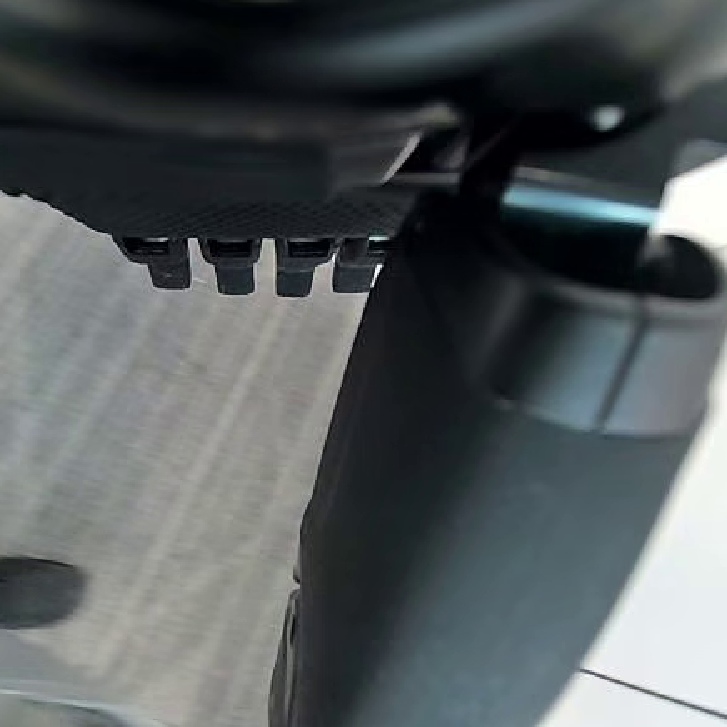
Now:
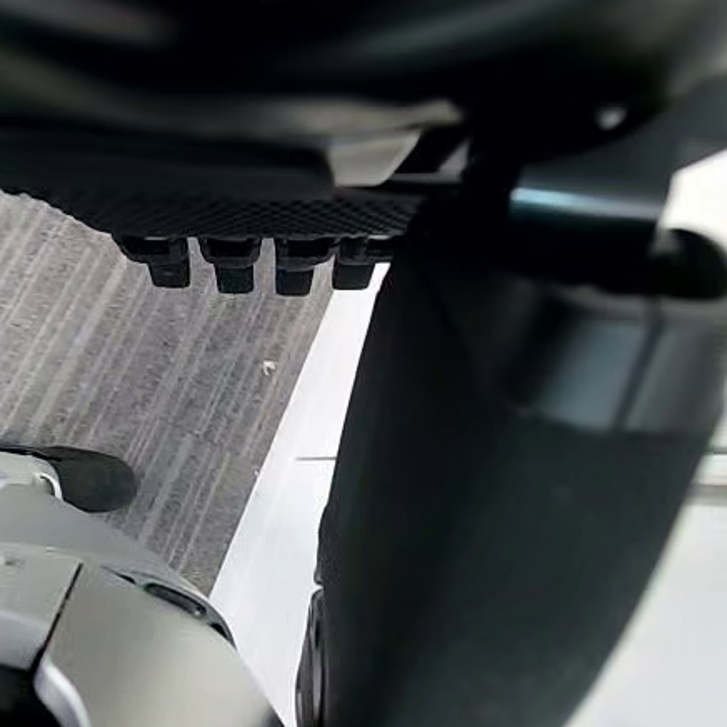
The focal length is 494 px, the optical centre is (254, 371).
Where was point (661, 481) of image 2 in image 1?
on the gripper
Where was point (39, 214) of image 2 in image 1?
[157, 350]
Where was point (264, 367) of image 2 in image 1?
hidden
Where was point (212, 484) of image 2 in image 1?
hidden
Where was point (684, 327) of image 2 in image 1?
on the gripper
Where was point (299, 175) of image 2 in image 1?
on the gripper
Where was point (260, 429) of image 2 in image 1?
hidden
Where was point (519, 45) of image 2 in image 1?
on the gripper
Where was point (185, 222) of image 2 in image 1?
on the gripper
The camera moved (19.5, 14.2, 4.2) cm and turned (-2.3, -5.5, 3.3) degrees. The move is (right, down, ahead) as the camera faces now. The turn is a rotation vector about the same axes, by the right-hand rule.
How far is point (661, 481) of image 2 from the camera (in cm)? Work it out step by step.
Same point in image 1: it moves with the camera, so can't triangulate
Depth by eye ~ 4.2 cm
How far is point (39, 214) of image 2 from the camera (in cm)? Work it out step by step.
Same point in image 1: (157, 350)
Lens distortion: small
Corrected for the turn = (157, 350) rotated by (2.3, 5.5, -3.3) degrees = (204, 335)
Parallax in x = 204 - 39 = 165 px
Pixels from centre = 204 - 254 = -50 px
Depth = (focal length * move right - pixels from centre * move ahead) / parallax = (494 * 19.5 - (-50) * 4.2) / 165 = (9633 - (-210)) / 165 = 9843 / 165 = 59.7 cm
